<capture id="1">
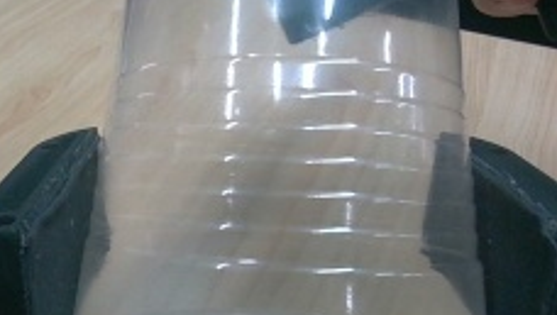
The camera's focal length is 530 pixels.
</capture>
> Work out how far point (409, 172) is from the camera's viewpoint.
0.077 m
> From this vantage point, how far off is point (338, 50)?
0.078 m
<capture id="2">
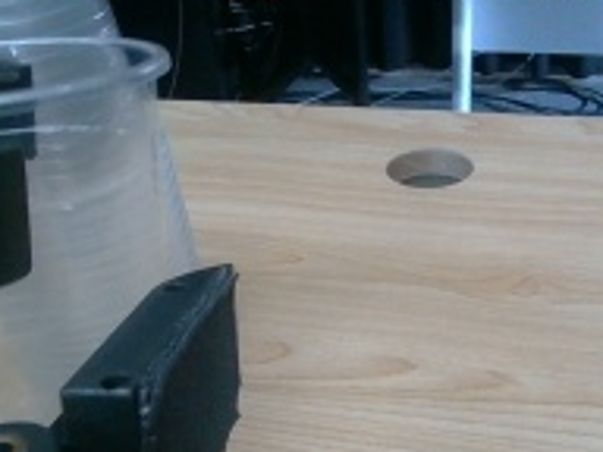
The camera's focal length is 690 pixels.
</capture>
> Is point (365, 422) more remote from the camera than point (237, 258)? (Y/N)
N
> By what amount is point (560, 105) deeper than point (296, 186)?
1.541 m
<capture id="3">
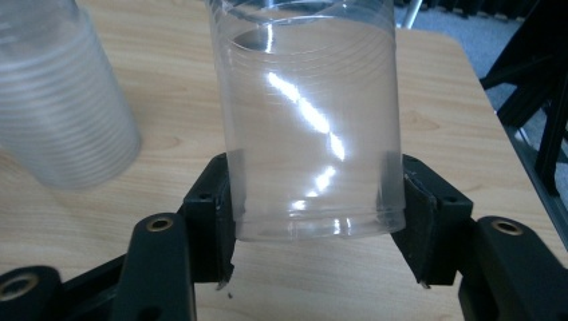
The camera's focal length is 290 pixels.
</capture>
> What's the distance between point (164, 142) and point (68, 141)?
0.068 m
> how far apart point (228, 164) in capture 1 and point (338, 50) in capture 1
0.023 m
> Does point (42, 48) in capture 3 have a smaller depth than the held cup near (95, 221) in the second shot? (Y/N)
Y
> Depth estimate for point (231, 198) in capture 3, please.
0.081 m
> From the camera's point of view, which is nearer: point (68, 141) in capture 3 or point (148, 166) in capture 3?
point (68, 141) in capture 3
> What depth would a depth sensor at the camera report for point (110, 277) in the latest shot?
0.065 m
